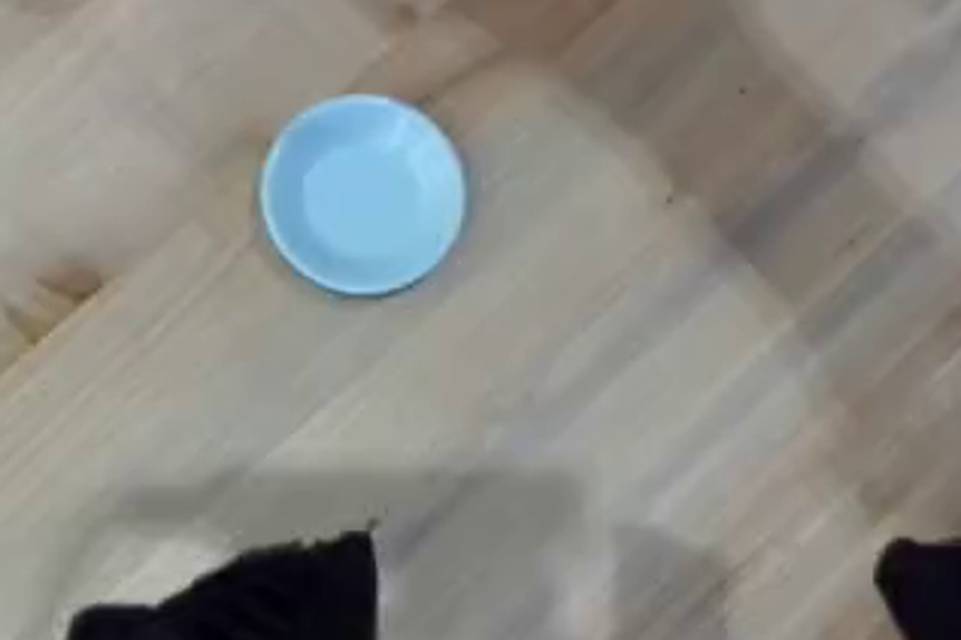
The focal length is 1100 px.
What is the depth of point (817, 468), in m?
0.45
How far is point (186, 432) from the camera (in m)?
0.43
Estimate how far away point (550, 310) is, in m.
0.44
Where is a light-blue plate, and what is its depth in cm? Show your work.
Position in the image: (365, 192)
Endpoints: (291, 123), (435, 267)
Size in pixels = √((435 − 291)² + (267 − 123)²) = 204 px
Actual size ≈ 7.9 cm
Distance = focal length × actual size / size in pixels = 1100 × 7.9 / 204 = 42.6 cm
